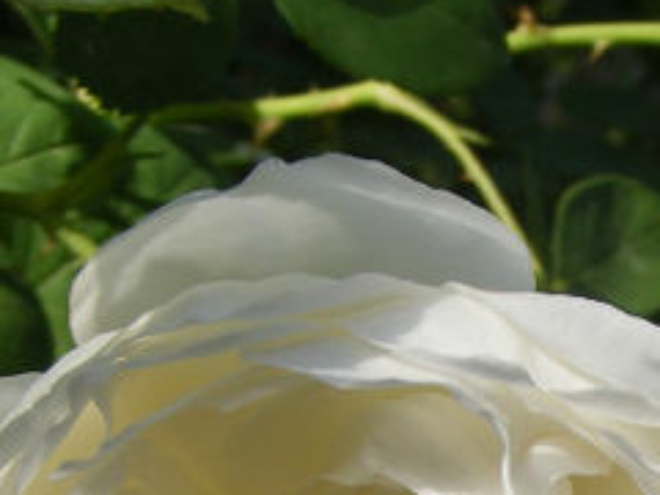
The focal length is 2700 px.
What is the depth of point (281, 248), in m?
0.249
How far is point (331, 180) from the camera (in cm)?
24.9
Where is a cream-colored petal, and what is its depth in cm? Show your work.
Position in the image: (295, 237)
Edge pixels: (81, 270), (499, 221)
Size in pixels = √((499 - 81)² + (270 - 221)²) = 421 px
Physical size ≈ 3.9 cm
Depth = focal length × physical size / size in pixels = 2700 × 3.9 / 421 = 25.0 cm
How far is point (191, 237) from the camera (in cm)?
24.7
